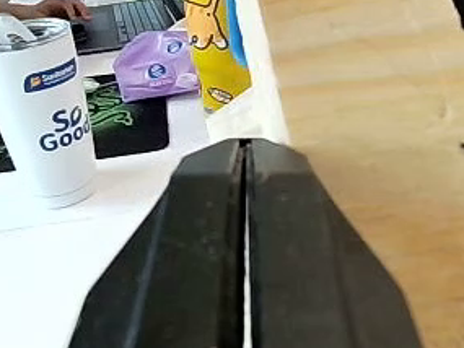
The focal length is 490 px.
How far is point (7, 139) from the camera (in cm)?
45.2
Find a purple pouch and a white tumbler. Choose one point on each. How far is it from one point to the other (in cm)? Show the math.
Purple pouch: at (152, 67), depth ~ 67.7 cm
White tumbler: at (25, 60), depth ~ 41.3 cm
Difference in the image plane ~ 6.3 cm
Depth difference = 67.7 - 41.3 = 26.4 cm
Straight-line distance = sqrt(difference in the image plane**2 + depth difference**2) = sqrt(6.3**2 + 26.4**2) = 27.1 cm
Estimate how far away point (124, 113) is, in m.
0.669
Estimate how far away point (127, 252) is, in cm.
6.5
